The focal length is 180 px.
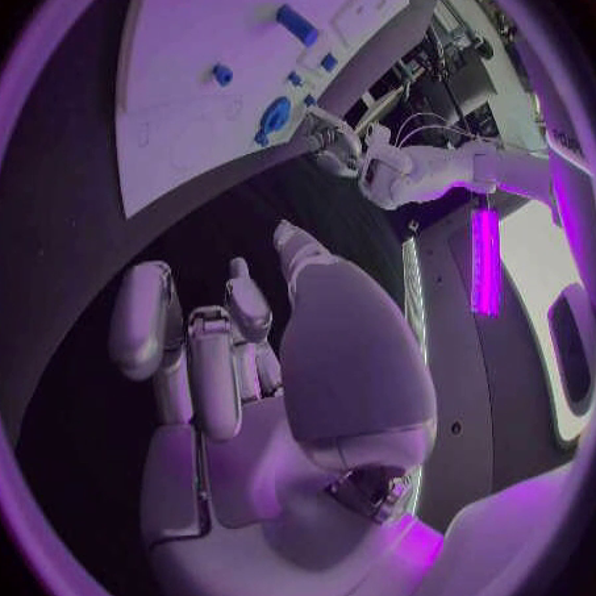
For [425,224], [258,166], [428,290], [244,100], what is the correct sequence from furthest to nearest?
[425,224]
[428,290]
[258,166]
[244,100]

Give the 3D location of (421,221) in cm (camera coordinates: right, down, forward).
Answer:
(204.5, -98.8, 242.6)

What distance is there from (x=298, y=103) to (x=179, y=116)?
24.7 centimetres

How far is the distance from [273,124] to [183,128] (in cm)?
16.1

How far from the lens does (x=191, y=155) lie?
0.17 metres

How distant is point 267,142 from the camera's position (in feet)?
0.88

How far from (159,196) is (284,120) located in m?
0.22

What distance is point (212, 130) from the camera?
0.529 feet

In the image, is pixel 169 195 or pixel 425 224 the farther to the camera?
pixel 425 224

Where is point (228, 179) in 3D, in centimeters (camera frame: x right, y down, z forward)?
(-14.2, -19.4, 31.6)

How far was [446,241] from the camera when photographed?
79.69 inches

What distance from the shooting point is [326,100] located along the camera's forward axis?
0.34 m

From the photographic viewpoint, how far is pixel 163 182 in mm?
154

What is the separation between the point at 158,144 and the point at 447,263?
8.973 feet

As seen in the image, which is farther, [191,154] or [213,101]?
[191,154]

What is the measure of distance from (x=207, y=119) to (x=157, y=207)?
0.12m

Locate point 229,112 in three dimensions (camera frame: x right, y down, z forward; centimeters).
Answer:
(-8.0, -17.7, 15.7)

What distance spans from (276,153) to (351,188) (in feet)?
5.31

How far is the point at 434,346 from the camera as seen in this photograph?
1.51m

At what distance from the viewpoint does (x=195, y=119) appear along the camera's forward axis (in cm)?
12.6

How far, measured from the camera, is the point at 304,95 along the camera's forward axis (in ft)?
0.81

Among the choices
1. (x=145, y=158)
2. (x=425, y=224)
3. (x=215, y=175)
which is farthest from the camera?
(x=425, y=224)
